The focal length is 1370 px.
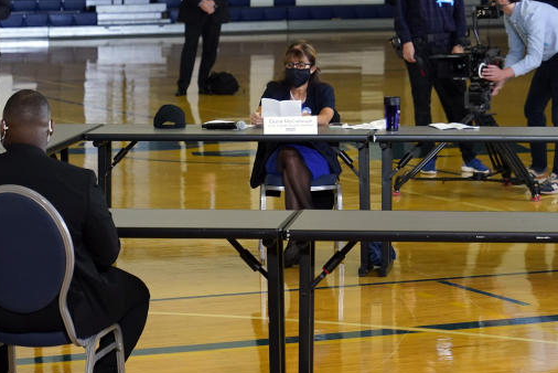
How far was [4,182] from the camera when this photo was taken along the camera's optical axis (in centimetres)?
395

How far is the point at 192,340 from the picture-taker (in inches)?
207

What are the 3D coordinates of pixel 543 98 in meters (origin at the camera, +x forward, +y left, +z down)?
(8.39, -1.62, -0.54)

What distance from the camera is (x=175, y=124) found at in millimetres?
6853

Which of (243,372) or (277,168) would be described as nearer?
(243,372)

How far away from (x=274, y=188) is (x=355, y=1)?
51.2 ft

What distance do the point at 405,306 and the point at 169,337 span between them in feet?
3.49

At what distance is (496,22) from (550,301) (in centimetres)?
1659

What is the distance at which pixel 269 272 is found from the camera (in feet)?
14.2

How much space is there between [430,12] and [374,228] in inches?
188

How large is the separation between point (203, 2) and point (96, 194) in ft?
33.5

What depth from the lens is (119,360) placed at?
425 centimetres

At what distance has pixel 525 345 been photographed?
5.16 meters

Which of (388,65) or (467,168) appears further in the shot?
(388,65)

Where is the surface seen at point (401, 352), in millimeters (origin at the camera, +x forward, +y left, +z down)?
(5072, -452, 609)

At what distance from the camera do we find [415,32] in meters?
8.82

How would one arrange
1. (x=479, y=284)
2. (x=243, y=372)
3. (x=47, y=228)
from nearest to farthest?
(x=47, y=228) → (x=243, y=372) → (x=479, y=284)

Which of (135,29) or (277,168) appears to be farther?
(135,29)

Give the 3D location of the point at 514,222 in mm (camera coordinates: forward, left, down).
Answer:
(4408, -754, 114)

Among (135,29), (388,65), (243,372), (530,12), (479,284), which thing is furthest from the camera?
(135,29)

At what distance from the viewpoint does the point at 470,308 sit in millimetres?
5722

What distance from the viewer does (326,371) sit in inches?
191

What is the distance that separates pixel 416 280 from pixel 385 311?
1.96 ft
